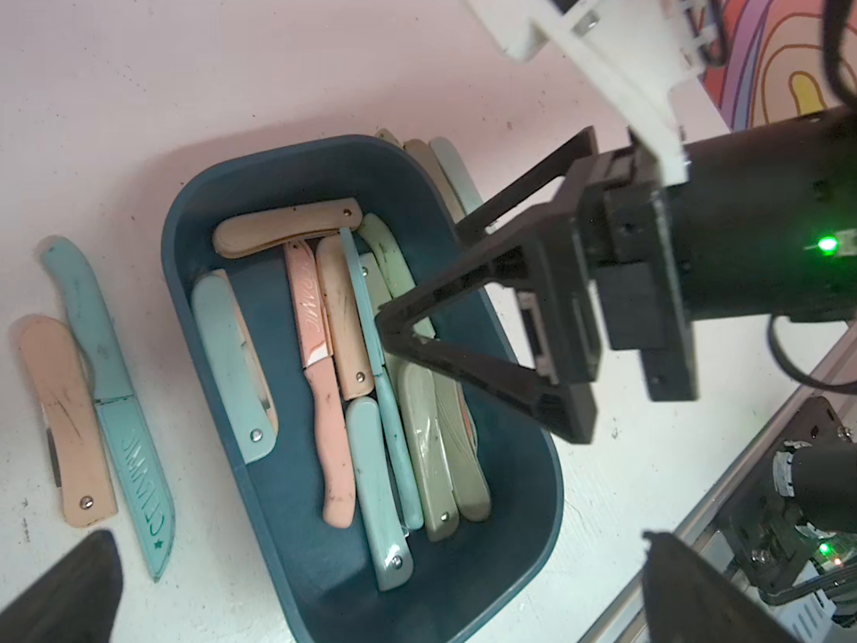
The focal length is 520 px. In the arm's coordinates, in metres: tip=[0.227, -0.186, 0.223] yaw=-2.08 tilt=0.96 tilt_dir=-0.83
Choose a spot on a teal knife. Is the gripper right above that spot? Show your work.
Teal knife: pixel (124, 426)
Going straight down, the gripper lands at: (211, 531)
Error right in the image ≈ -0.048 m
Error up in the image ≈ 0.045 m
Image right, in the arm's axes = (cos(yaw), sin(yaw)) = (cos(-2.08), sin(-2.08)) = (-0.487, -0.873)
Image up, in the arm's axes = (-sin(yaw), cos(yaw)) = (0.873, -0.487)
Move = error right × image right + error up × image up = -0.048 × (-0.487, -0.873) + 0.045 × (0.873, -0.487) = (0.063, 0.020) m
New position = tip + move = (0.227, -0.186) + (0.063, 0.020) = (0.290, -0.166) m
Distance to move = √(0.063² + 0.020²) = 0.066 m
Lined up (within 0.02 m)? 0.066 ≥ 0.02, so no
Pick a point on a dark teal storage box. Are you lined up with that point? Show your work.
Dark teal storage box: pixel (374, 637)
Going straight down, the gripper lands at: (211, 531)
Error right in the image ≈ 0.074 m
Error up in the image ≈ -0.041 m
Image right, in the arm's axes = (cos(yaw), sin(yaw)) = (cos(-2.08), sin(-2.08)) = (-0.487, -0.873)
Image up, in the arm's axes = (-sin(yaw), cos(yaw)) = (0.873, -0.487)
Move = error right × image right + error up × image up = 0.074 × (-0.487, -0.873) + (-0.041) × (0.873, -0.487) = (-0.072, -0.045) m
New position = tip + move = (0.227, -0.186) + (-0.072, -0.045) = (0.155, -0.231) m
Distance to move = √((-0.072)² + (-0.045)²) = 0.085 m
Lined up (within 0.02 m)? 0.085 ≥ 0.02, so no
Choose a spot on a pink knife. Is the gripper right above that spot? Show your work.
Pink knife: pixel (333, 445)
Going straight down, the gripper lands at: (211, 531)
Error right in the image ≈ 0.060 m
Error up in the image ≈ 0.040 m
Image right, in the arm's axes = (cos(yaw), sin(yaw)) = (cos(-2.08), sin(-2.08)) = (-0.487, -0.873)
Image up, in the arm's axes = (-sin(yaw), cos(yaw)) = (0.873, -0.487)
Move = error right × image right + error up × image up = 0.060 × (-0.487, -0.873) + 0.040 × (0.873, -0.487) = (0.006, -0.072) m
New position = tip + move = (0.227, -0.186) + (0.006, -0.072) = (0.233, -0.258) m
Distance to move = √(0.006² + (-0.072)²) = 0.072 m
Lined up (within 0.02 m)? 0.072 ≥ 0.02, so no
